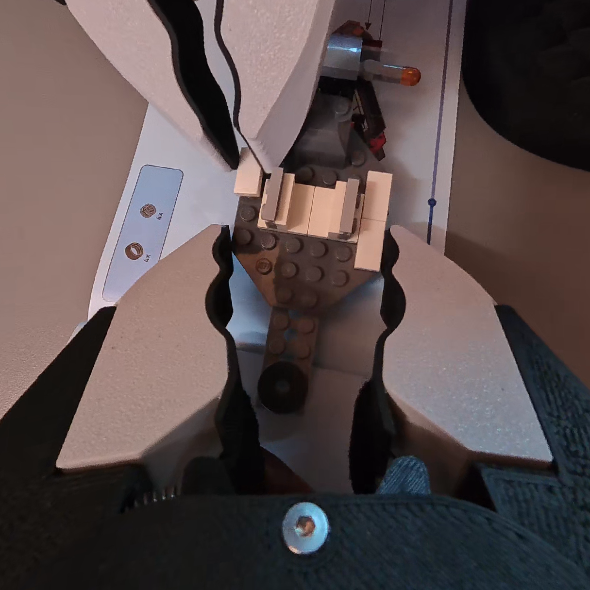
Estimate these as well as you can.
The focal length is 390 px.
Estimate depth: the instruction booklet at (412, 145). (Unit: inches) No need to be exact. around 6 inches
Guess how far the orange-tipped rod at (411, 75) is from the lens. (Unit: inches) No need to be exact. around 5 inches
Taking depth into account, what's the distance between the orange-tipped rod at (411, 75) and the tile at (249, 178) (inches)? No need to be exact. around 3 inches
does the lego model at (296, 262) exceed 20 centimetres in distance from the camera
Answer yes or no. no
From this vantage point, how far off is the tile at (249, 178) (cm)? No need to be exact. around 12 centimetres
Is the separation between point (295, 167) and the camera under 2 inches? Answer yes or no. no
